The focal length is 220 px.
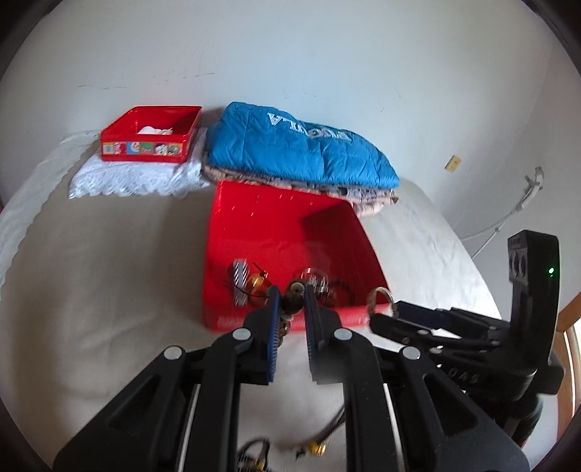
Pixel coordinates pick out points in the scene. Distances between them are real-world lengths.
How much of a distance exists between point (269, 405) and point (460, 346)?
8.21 inches

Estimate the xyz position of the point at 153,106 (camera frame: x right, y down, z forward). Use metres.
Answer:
(-0.416, -0.401, 0.490)

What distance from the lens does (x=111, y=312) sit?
0.679 feet

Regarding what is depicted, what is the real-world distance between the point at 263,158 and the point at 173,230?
0.22 metres

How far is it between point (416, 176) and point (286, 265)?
2.838ft

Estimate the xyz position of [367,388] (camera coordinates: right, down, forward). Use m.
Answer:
(0.020, 0.040, 0.048)

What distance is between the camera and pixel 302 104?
23.78 inches

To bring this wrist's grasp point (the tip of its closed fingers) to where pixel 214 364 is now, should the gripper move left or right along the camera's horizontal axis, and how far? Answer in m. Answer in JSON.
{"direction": "left", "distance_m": 0.023}

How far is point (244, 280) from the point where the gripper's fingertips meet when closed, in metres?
0.17

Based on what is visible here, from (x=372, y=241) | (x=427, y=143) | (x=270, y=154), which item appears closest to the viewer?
(x=270, y=154)

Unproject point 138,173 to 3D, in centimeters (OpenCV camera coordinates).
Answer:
(-30.1, -13.0, 35.1)

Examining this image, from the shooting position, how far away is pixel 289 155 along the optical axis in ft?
1.44

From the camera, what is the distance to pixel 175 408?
0.138 ft

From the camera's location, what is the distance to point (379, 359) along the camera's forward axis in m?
0.07

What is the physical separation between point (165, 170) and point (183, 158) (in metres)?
0.06

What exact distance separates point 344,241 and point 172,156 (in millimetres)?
403

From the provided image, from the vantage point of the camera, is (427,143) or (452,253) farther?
(427,143)

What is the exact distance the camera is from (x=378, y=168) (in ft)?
1.69

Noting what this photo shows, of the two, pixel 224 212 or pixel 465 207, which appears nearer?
pixel 224 212

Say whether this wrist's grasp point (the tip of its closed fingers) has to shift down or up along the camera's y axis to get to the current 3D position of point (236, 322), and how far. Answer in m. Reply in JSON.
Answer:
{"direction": "down", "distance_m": 0.057}

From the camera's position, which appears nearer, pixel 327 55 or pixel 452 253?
pixel 327 55

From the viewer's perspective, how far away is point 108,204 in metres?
0.31

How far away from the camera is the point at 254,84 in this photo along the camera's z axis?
1.741ft

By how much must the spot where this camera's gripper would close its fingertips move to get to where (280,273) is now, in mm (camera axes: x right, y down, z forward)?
(-16, 18, 212)

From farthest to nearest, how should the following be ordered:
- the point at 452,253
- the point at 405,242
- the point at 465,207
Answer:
the point at 465,207 > the point at 452,253 > the point at 405,242

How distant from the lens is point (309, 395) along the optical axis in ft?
0.74

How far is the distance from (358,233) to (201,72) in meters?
0.60
